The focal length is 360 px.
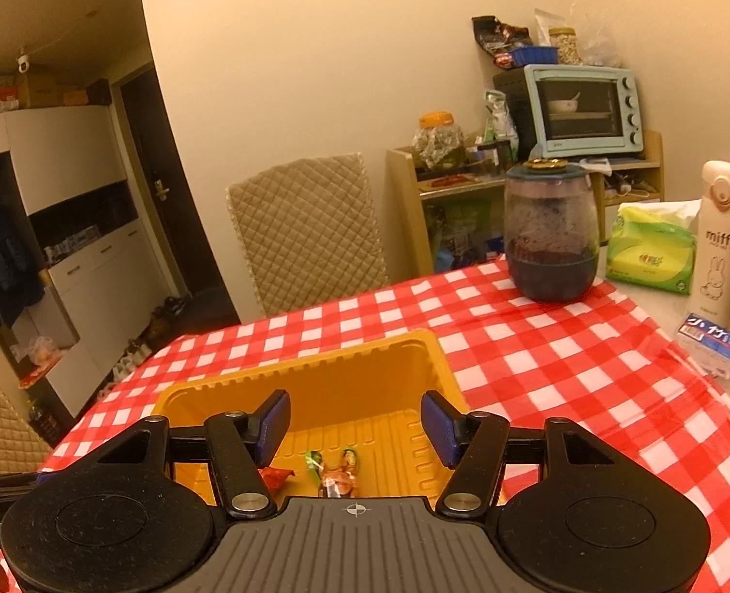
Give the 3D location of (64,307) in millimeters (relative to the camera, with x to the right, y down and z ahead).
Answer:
(-1837, 48, 1645)

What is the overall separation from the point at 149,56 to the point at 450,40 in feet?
8.30

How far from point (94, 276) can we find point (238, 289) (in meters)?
1.46

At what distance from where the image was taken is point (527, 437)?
0.279ft

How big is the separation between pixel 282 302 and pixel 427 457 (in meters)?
0.94

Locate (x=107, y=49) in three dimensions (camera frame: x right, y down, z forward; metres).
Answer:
(-2.016, -2.003, 1.803)

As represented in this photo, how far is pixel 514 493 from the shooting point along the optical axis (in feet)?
0.70

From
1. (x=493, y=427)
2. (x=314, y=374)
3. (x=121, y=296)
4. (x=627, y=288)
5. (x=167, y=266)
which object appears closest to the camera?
(x=493, y=427)

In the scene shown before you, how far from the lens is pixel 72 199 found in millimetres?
1844

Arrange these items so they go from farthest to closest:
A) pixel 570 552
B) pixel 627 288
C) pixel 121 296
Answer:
pixel 121 296 → pixel 627 288 → pixel 570 552

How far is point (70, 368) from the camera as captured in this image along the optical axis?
160.1cm

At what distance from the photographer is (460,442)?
0.09 m

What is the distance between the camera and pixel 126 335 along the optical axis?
2228 millimetres

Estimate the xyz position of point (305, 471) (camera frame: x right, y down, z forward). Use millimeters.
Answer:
(-50, 148, 278)

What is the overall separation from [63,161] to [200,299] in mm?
1727

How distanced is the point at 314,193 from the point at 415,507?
1.07 metres

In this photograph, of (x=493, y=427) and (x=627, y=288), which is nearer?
(x=493, y=427)

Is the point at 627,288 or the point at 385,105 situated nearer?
the point at 627,288

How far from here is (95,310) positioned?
6.345 ft

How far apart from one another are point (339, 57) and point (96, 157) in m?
2.25

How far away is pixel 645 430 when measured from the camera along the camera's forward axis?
0.699ft

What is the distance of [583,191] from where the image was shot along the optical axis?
1.156ft
